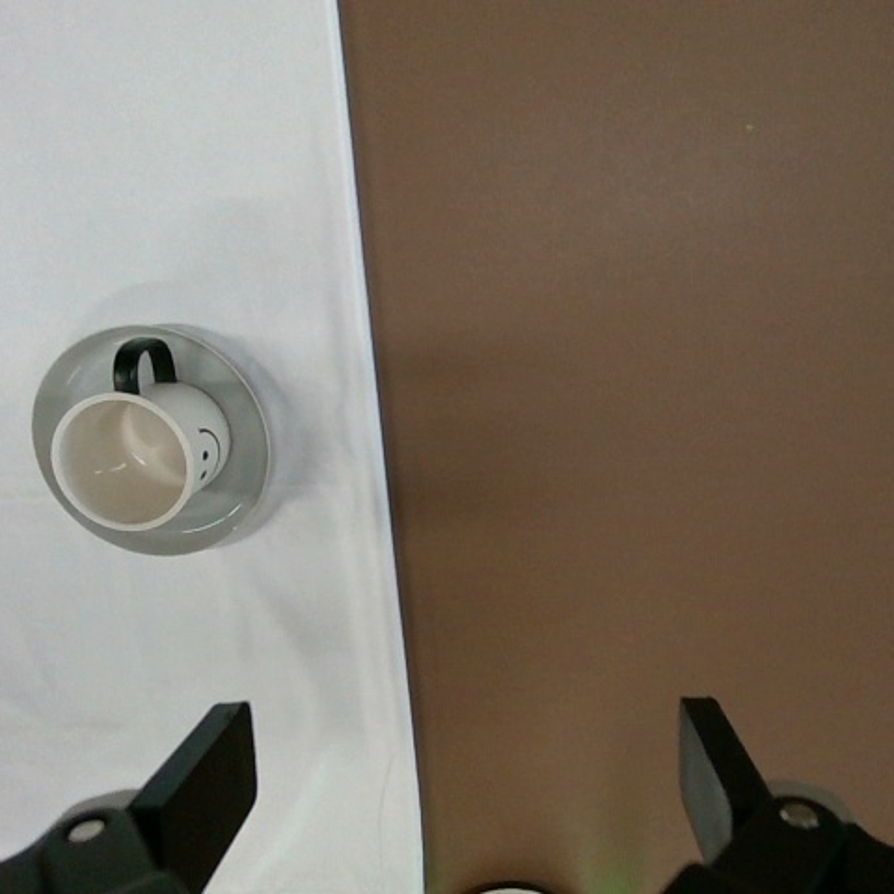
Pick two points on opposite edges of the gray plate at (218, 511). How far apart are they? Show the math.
Actual size ≈ 18.0 cm
Opposite edges: (34, 440), (269, 440)
Apparent size = 269 - 34 = 235 px
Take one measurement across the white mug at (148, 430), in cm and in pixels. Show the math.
Actual size ≈ 11.4 cm
Opposite edges: (71, 503), (193, 388)
Apparent size = √((193 - 71)² + (503 - 388)²) = 168 px
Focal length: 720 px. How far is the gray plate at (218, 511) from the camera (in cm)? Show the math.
Distance = focal length × actual size / apparent size = 720 × 18.0 / 235 = 55.1 cm
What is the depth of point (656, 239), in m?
0.53
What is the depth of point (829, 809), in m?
0.10
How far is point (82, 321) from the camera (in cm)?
55.1
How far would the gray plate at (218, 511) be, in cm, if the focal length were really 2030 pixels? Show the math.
Distance = focal length × actual size / apparent size = 2030 × 18.0 / 235 = 155.5 cm
